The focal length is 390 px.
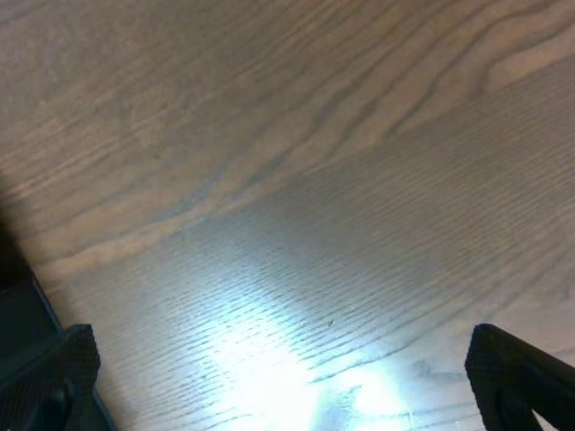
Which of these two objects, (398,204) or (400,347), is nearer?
(398,204)

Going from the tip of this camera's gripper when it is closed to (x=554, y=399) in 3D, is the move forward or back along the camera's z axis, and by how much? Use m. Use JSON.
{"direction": "back", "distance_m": 0.026}

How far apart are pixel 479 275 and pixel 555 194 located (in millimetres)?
84

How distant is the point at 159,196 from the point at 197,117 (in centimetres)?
6.8

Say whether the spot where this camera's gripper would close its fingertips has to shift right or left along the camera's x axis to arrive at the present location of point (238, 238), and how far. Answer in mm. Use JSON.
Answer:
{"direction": "left", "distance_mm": 36}

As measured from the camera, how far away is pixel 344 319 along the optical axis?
0.320 metres

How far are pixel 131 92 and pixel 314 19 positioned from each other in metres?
0.144

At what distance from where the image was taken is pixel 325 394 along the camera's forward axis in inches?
13.11

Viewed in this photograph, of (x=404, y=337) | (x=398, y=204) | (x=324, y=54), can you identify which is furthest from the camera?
(x=404, y=337)

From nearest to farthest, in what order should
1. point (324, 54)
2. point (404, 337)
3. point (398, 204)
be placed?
1. point (324, 54)
2. point (398, 204)
3. point (404, 337)

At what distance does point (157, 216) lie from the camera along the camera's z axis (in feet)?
0.995

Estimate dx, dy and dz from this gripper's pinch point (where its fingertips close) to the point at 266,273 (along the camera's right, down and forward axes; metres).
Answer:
(-0.015, 0.012, 0.218)

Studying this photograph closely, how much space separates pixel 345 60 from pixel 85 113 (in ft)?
0.647

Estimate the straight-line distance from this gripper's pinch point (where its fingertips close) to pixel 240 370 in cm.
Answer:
25.6

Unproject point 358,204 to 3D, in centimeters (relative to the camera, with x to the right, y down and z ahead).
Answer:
(5.5, -0.9, 30.1)

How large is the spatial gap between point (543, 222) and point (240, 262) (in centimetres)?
23.9

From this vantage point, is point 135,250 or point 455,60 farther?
point 135,250

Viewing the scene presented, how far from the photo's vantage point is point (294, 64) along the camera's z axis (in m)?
0.281

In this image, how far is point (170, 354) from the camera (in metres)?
0.327

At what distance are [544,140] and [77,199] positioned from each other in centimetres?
36.0

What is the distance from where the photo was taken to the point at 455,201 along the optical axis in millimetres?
301

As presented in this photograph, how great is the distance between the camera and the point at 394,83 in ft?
0.930

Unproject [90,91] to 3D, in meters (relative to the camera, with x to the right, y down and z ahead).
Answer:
(-0.147, -0.092, 0.285)

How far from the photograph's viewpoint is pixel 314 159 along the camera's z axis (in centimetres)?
29.5

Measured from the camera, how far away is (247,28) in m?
0.276

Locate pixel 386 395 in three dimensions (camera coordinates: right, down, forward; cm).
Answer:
(8.4, 15.4, 33.3)
